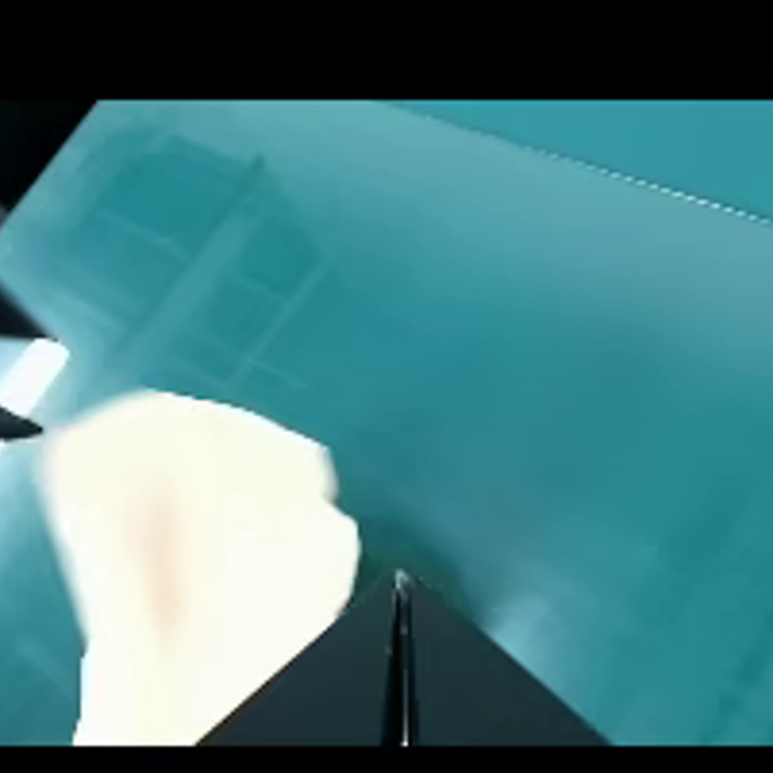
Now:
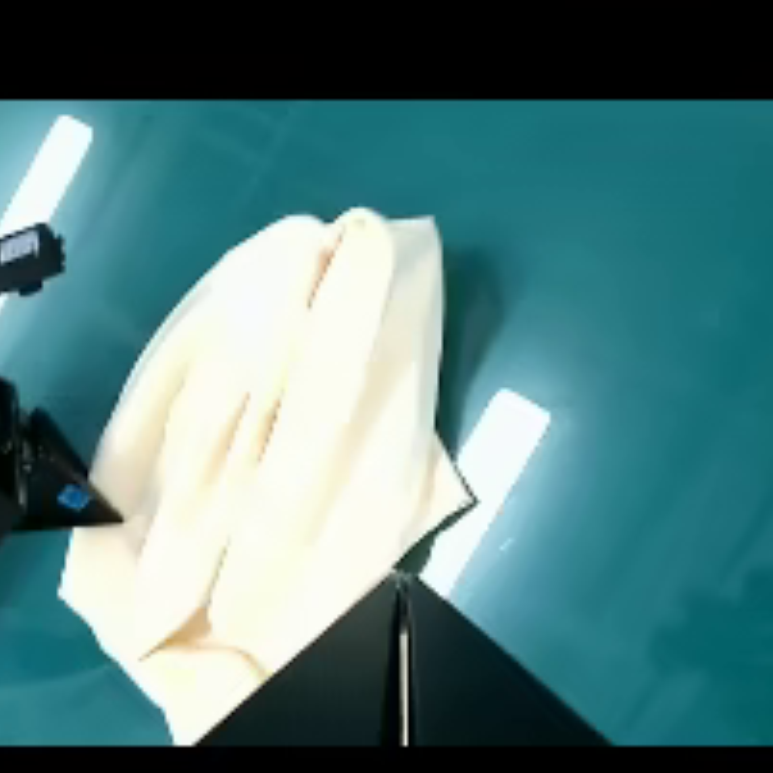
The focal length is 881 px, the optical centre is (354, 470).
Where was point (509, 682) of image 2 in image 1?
on the gripper
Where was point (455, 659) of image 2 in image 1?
on the gripper
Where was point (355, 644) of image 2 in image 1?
on the gripper
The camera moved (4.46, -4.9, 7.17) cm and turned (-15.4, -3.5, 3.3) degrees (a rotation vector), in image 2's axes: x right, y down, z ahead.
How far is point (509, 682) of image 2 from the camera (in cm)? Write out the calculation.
In image 1: it moves with the camera, so can't triangulate
Depth ≈ 12.2 cm
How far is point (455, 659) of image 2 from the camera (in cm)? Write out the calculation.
In image 1: it moves with the camera, so can't triangulate
Depth ≈ 12.9 cm
